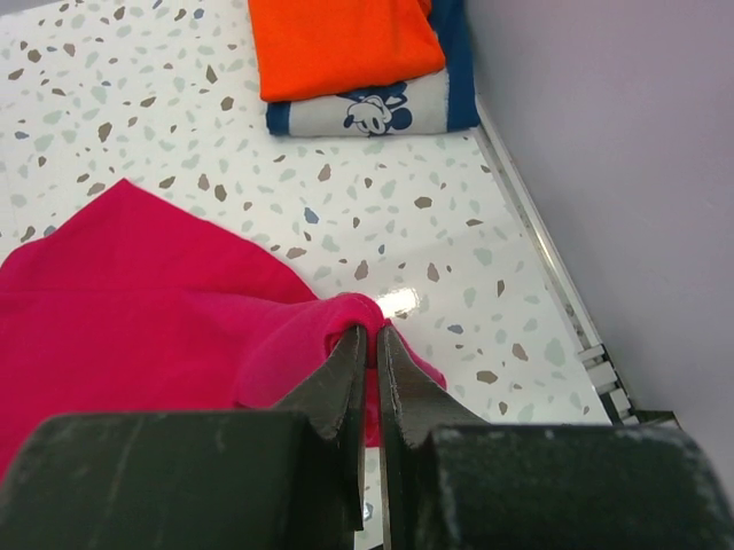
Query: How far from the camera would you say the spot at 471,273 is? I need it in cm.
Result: about 47.6 centimetres
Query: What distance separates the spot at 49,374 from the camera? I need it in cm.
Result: about 42.6 centimetres
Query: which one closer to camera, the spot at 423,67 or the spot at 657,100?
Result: the spot at 657,100
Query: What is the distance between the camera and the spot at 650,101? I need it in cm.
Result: about 33.8 centimetres
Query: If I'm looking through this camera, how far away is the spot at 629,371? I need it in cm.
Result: about 46.9 centimetres
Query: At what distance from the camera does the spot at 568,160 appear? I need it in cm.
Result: about 45.3 centimetres
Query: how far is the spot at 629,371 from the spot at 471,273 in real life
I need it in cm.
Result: about 19.4 centimetres
